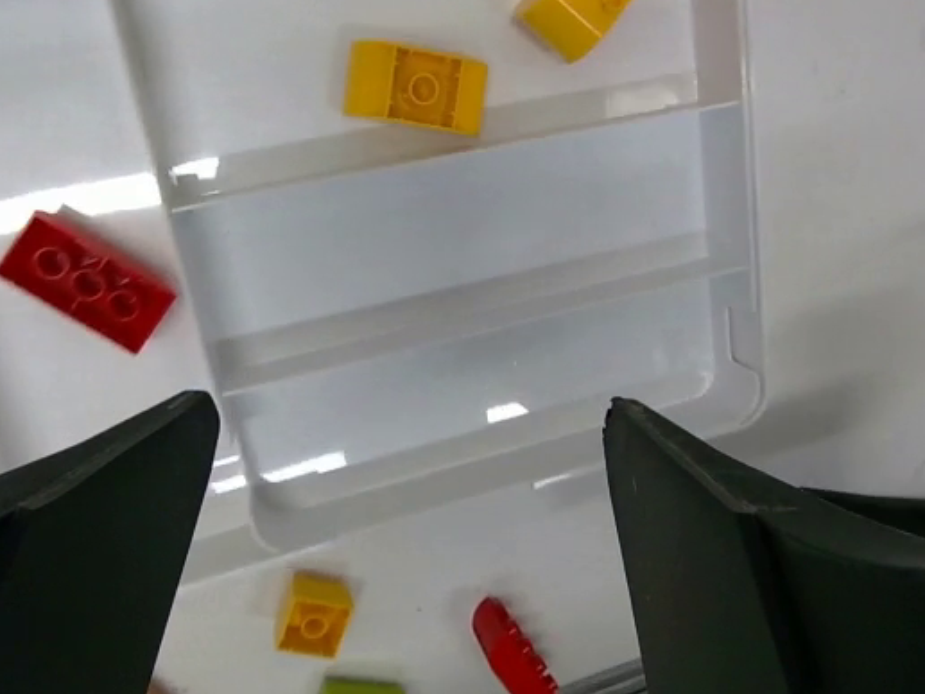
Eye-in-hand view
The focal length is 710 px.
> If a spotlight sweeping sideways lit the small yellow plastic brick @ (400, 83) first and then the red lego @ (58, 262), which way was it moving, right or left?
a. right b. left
b. left
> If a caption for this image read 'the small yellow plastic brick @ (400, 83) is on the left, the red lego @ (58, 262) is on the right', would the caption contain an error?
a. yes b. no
a. yes
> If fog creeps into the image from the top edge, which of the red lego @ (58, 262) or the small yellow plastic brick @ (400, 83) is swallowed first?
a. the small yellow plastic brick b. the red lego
a. the small yellow plastic brick
